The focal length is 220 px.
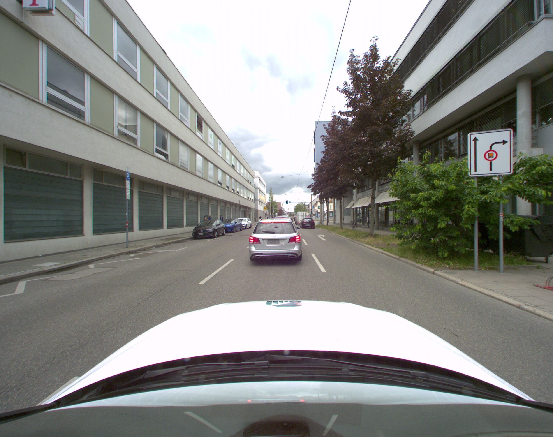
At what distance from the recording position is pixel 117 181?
42.4 feet

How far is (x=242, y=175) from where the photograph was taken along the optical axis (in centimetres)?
4421

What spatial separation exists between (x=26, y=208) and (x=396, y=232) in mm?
13994

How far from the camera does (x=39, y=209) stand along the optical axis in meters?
9.00

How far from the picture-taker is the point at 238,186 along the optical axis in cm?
4115

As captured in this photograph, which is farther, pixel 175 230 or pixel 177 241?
pixel 175 230

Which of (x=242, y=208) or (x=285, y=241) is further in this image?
(x=242, y=208)

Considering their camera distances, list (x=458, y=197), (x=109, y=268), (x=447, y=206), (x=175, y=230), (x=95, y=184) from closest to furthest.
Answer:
(x=458, y=197), (x=447, y=206), (x=109, y=268), (x=95, y=184), (x=175, y=230)

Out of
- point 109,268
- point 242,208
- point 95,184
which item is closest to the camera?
point 109,268

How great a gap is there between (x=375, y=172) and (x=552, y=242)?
430 inches

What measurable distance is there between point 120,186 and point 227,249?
8.13 m

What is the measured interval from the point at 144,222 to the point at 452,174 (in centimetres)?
1693

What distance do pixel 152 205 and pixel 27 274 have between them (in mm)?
10320

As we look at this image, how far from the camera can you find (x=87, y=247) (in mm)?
10946

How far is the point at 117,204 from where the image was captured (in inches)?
508

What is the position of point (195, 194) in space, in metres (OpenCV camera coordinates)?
(-8.66, -2.53, 23.61)

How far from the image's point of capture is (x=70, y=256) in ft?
28.9

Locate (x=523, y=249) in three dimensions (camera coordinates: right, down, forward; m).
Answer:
(7.43, 0.91, 6.44)

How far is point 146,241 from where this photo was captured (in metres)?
14.2

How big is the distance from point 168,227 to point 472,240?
19317 mm

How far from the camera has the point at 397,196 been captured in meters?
8.14

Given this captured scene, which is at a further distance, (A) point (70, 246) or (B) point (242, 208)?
(B) point (242, 208)

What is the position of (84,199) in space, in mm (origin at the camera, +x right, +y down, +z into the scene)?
(-9356, -906, 10848)
